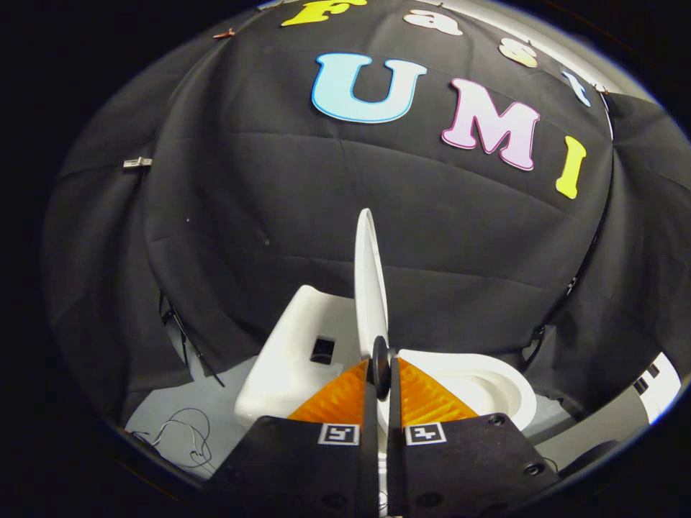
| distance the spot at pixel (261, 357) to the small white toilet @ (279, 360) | 2.7 cm. |
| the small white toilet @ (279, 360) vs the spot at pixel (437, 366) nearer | The small white toilet @ (279, 360). |
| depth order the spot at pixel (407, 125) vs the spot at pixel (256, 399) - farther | The spot at pixel (407, 125). |
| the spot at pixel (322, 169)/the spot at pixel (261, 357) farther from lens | The spot at pixel (322, 169). |
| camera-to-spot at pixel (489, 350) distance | 91.8 cm. |
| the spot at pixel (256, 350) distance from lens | 88.6 cm. |
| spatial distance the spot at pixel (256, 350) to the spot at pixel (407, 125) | 108.5 cm. |
